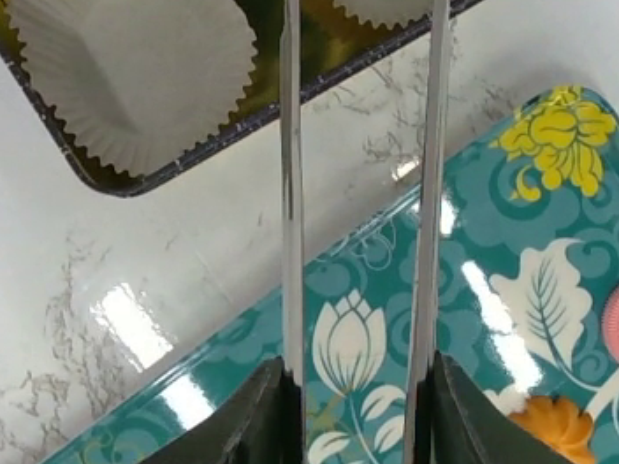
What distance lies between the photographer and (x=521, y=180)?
27.9 centimetres

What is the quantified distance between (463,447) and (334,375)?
0.20 metres

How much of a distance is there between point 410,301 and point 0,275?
0.16 metres

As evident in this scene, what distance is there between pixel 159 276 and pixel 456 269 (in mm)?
120

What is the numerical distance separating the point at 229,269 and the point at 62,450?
0.320ft

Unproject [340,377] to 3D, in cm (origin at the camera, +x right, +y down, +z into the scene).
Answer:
(1.3, 6.1, 28.4)

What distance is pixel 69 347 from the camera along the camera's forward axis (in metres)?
0.28

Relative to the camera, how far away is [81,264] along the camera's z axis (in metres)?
0.28

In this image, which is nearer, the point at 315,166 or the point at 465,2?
the point at 465,2

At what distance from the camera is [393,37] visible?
226mm

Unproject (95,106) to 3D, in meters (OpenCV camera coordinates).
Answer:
(-0.074, -0.043, 0.250)

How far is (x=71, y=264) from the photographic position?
0.907ft

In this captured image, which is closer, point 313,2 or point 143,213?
point 313,2

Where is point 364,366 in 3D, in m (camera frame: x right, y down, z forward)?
(0.023, 0.056, 0.284)

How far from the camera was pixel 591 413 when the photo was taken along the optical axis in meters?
0.29

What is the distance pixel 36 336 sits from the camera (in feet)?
0.92

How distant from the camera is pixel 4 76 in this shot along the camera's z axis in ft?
0.88

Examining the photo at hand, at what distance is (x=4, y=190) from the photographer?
0.892 ft

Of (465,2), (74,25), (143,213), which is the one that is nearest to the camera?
(465,2)

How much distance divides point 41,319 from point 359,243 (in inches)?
5.09

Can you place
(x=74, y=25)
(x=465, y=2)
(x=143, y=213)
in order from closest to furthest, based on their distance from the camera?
(x=465, y=2) < (x=74, y=25) < (x=143, y=213)

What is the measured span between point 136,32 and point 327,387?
0.15m
